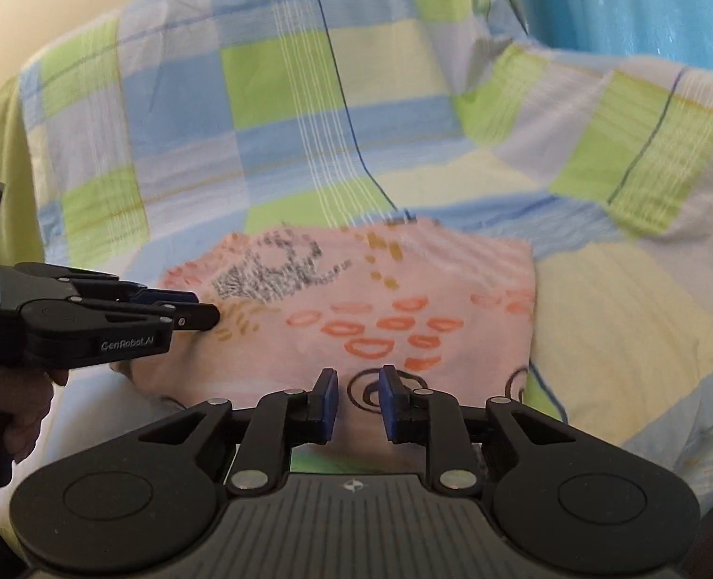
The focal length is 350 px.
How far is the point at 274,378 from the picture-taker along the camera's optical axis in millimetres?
182

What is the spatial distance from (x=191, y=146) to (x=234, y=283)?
1.148 feet

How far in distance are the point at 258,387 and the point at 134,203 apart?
1.594 ft

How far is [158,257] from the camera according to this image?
1.367 ft

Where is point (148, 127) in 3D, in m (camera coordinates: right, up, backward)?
(-0.337, 0.266, -0.452)

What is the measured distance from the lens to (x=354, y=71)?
49.5 cm

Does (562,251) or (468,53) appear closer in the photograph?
(562,251)

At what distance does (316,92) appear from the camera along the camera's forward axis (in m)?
0.502

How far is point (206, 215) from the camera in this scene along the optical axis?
49.9cm

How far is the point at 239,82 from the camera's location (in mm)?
470

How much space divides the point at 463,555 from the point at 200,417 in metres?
0.069

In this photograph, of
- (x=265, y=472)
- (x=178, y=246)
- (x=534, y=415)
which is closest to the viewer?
(x=265, y=472)

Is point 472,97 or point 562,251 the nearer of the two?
point 562,251

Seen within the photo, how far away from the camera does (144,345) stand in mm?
159

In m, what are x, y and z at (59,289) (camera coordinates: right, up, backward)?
(-0.173, 0.001, -0.150)

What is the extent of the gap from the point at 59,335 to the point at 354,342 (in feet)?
0.502

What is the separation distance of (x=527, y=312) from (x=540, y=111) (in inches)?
13.21

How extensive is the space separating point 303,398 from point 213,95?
1.798 ft

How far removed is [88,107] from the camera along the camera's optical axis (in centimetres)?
40.2

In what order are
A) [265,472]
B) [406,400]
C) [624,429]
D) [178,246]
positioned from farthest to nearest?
[178,246], [624,429], [406,400], [265,472]

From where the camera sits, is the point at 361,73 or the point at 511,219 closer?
the point at 511,219

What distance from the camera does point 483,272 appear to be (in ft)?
0.720

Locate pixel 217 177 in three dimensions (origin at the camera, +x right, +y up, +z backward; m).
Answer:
(-0.221, 0.178, -0.506)
